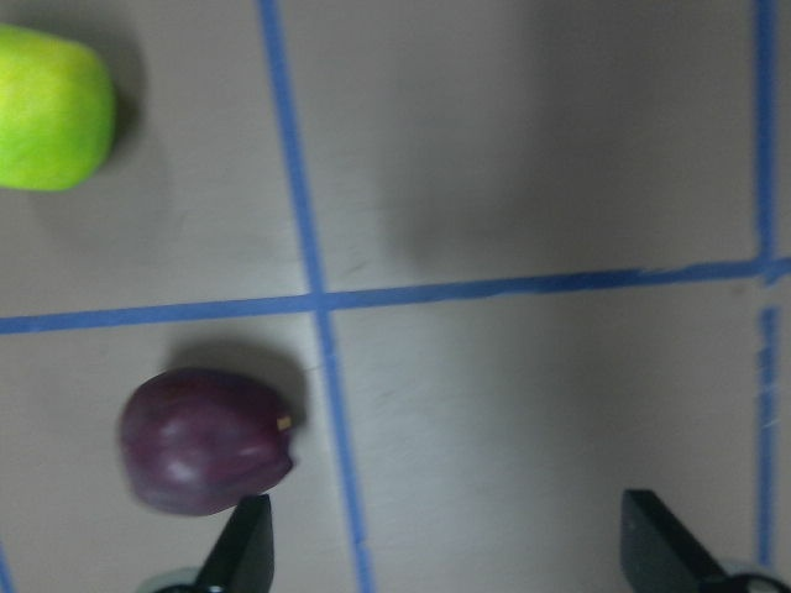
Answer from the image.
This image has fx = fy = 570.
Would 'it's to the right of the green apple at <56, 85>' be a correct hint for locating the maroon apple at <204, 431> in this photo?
yes

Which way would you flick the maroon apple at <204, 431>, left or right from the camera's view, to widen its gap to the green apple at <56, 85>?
right

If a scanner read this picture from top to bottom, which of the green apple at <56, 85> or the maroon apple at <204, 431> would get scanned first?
the green apple

